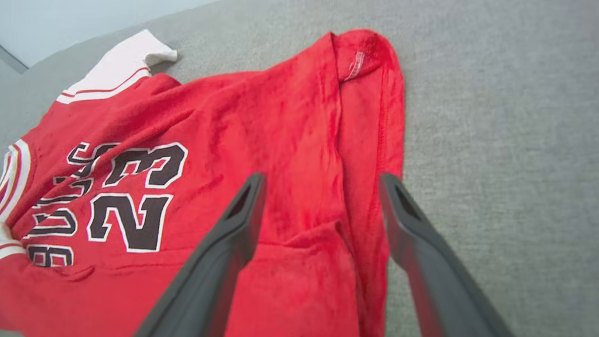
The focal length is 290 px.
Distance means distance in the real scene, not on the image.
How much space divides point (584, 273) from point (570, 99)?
10.9 centimetres

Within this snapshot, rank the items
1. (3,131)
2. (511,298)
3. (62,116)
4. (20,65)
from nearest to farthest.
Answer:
(511,298) < (62,116) < (3,131) < (20,65)

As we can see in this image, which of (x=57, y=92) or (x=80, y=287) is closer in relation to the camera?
(x=80, y=287)

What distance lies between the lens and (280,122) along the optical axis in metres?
0.219

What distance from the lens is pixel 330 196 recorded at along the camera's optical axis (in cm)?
17.6

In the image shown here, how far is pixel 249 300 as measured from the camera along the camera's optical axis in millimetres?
163

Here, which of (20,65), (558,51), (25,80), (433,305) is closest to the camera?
(433,305)

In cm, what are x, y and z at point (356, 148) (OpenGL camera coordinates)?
(3.9, 1.3, -19.1)

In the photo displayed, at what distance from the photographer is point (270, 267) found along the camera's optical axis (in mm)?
166

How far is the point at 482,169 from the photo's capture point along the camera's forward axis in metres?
0.161

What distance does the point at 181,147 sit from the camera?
0.802 ft

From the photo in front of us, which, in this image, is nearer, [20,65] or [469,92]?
[469,92]

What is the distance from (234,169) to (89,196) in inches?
5.64

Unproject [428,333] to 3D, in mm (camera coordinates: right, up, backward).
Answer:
(30, -39, -64)

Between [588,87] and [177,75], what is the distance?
0.362 meters

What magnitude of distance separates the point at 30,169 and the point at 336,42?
33.6 centimetres

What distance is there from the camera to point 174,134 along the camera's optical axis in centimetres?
24.7

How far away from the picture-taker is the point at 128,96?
297mm

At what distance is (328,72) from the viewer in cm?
22.2

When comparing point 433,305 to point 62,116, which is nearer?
point 433,305

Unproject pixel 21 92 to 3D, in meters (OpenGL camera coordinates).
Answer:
(-0.460, 0.126, -0.479)

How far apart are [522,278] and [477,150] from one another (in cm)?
7.6

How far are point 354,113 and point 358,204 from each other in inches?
2.79
